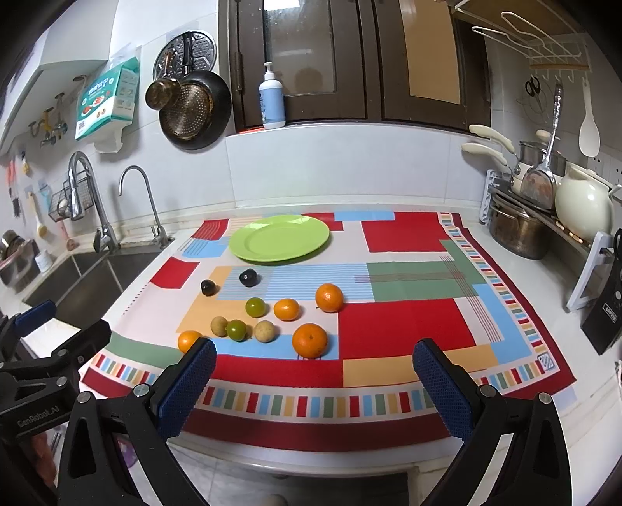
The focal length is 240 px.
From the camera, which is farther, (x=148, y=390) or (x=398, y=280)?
(x=398, y=280)

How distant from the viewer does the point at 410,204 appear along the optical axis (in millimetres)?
580

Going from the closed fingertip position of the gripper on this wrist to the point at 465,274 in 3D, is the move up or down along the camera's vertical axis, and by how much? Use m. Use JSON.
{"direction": "up", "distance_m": 0.025}

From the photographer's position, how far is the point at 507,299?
0.311m

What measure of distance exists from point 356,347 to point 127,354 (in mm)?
335

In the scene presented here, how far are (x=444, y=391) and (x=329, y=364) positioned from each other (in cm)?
20.3

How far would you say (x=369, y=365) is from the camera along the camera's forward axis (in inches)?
9.99

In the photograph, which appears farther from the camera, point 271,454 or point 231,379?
point 231,379

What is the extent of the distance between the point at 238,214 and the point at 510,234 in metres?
0.710

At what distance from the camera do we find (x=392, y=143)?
51.2cm

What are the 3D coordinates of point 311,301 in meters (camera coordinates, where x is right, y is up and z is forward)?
(-0.004, -0.050, 0.354)

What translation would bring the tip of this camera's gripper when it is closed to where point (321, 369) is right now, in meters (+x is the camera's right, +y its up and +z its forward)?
(0.007, -0.078, 0.126)

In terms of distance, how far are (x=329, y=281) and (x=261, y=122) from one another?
18.97 inches

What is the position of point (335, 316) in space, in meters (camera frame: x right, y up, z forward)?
(0.028, -0.067, 0.325)

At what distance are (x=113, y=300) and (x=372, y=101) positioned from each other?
31.66 inches

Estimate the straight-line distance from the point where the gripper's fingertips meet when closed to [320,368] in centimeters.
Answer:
14.8

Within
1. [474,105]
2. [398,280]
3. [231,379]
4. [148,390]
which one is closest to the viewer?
[148,390]

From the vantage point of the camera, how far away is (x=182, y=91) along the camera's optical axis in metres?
0.405

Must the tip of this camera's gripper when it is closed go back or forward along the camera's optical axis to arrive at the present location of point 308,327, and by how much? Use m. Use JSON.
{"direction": "forward", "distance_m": 0.137}

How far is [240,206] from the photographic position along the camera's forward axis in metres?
0.629

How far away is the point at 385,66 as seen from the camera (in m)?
0.443

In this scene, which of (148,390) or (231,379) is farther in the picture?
(231,379)

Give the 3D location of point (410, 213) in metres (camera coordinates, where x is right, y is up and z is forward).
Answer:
(0.252, 0.142, 0.581)

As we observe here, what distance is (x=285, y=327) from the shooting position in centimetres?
31.3

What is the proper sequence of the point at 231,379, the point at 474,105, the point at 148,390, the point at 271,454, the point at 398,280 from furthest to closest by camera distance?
the point at 474,105 → the point at 398,280 → the point at 231,379 → the point at 271,454 → the point at 148,390

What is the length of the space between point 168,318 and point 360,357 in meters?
0.299

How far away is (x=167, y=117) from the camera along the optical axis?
44.6 centimetres
